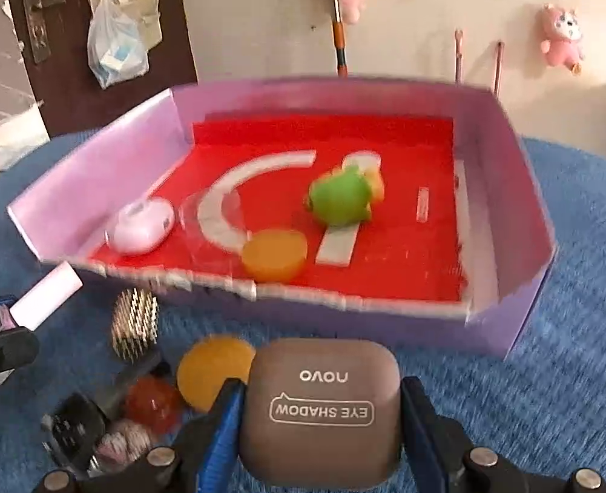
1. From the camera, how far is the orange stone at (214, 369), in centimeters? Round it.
15 centimeters
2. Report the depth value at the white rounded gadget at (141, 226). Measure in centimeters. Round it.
23 centimeters
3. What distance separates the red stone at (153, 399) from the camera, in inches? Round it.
5 inches
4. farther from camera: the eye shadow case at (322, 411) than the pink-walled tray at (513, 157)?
no
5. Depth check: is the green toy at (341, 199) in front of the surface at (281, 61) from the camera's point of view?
yes
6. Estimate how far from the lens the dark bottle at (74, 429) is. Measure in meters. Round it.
0.13 meters
